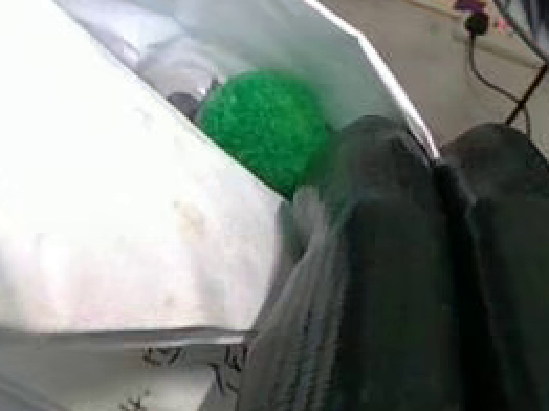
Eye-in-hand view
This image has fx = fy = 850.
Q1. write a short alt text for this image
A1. a robot gripper beside a bright green ball in a white bag.

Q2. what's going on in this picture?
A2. dark gripper fingers are reaching into an open white bag next to a fuzzy-looking green ball.

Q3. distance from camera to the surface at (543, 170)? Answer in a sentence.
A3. The depth of the surface at (543, 170) is 9.2cm.

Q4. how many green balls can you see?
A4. just one

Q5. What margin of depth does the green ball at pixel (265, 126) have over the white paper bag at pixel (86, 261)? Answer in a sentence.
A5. Relative to the camera, the green ball at pixel (265, 126) is deeper than the white paper bag at pixel (86, 261) by 2.8cm.

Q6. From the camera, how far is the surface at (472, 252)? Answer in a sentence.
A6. From the lens, the surface at (472, 252) is about 7.3cm away.

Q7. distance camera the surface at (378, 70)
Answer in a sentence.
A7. The z-distance from the camera to the surface at (378, 70) is 10.8cm.

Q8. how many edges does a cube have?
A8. twelve edges

